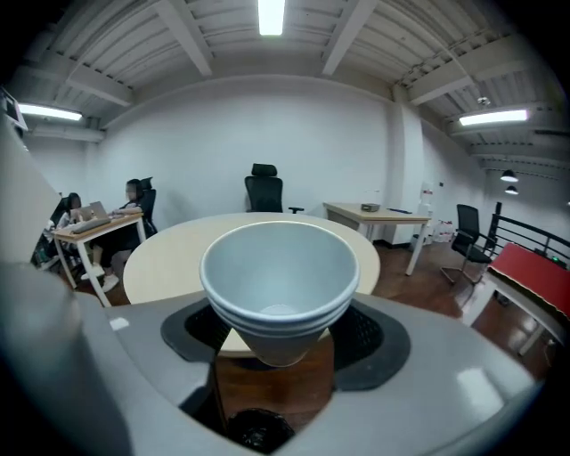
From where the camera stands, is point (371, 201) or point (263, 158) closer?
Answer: point (263, 158)
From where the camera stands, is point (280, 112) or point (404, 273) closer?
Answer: point (404, 273)
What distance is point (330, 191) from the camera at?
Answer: about 6 feet
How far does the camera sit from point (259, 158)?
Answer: about 5 feet
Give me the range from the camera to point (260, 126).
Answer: about 5 feet
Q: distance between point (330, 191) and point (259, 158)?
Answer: about 3 feet
